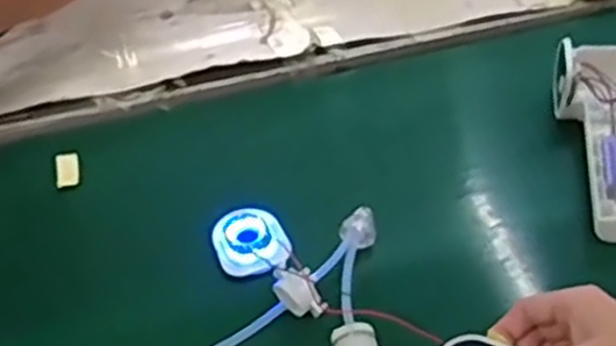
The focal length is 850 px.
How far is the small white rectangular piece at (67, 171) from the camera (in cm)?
64.4
